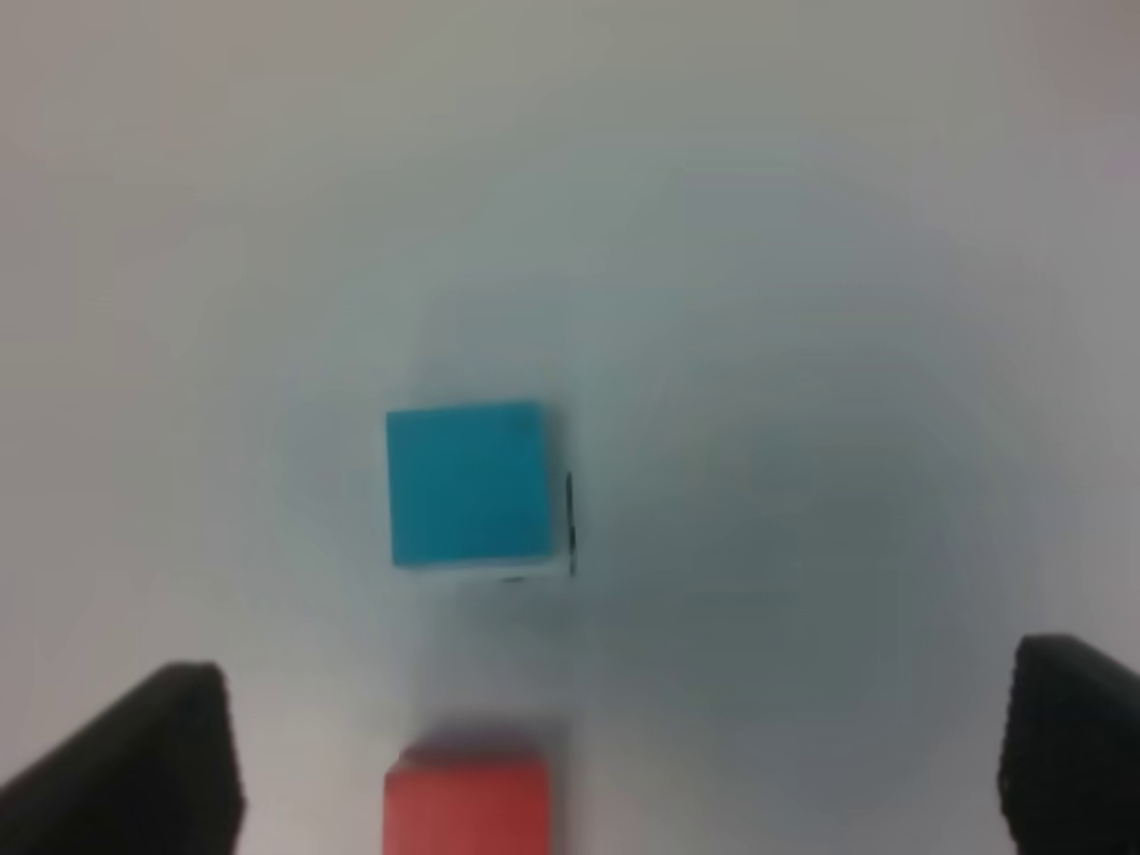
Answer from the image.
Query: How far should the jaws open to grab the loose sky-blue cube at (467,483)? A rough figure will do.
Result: 41 mm
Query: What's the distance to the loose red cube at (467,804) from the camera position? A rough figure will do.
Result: 257 mm
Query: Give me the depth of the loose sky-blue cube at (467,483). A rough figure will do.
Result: 271 mm
